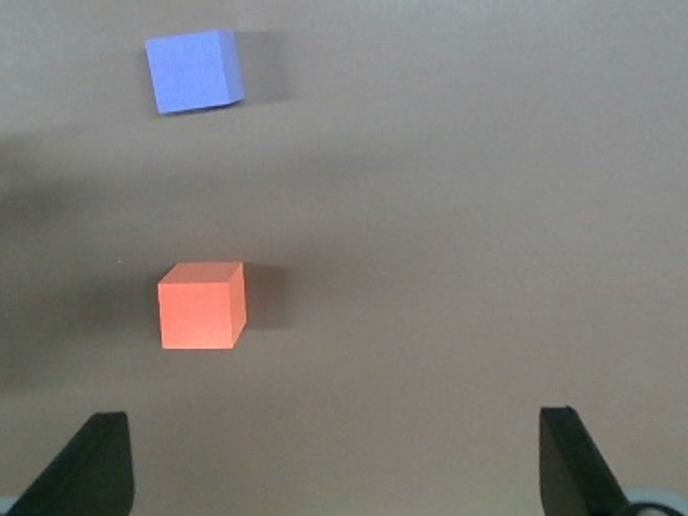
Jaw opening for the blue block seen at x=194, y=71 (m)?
0.07 m
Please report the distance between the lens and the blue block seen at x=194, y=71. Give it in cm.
57 cm
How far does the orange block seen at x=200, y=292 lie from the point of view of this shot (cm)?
60 cm
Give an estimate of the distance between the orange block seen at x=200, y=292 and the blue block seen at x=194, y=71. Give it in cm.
19 cm
